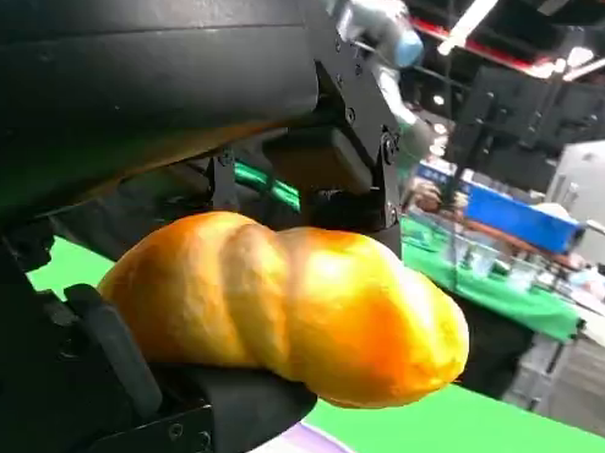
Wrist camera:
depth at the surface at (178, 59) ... 7 centimeters.
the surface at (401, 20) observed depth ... 177 centimeters.
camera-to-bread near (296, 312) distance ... 11 centimeters.
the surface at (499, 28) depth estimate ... 452 centimeters.
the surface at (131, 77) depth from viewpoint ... 6 centimeters.
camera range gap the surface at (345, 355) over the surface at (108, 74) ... 4 centimeters.
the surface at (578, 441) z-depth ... 49 centimeters.
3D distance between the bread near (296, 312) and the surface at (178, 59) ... 6 centimeters.
